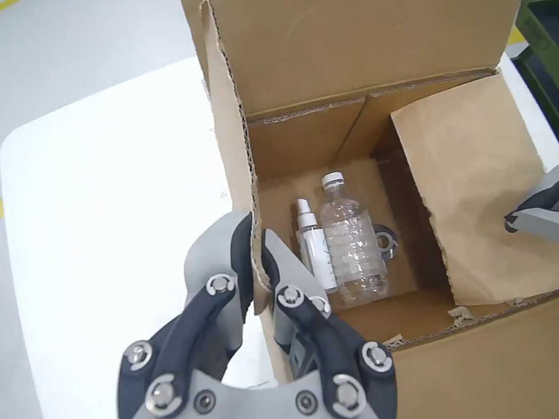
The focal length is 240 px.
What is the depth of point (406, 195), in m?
0.372
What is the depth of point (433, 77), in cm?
22.7
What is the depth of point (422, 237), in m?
0.360
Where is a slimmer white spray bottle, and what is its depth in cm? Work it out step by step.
Pixel: (315, 248)
Edges: (300, 249), (326, 242)
Apparent span = √((326 − 300)² + (249 − 242)²) = 27 px
True span ≈ 3.7 cm
Depth = focal length × true span / apparent span = 240 × 3.7 / 27 = 32.9 cm
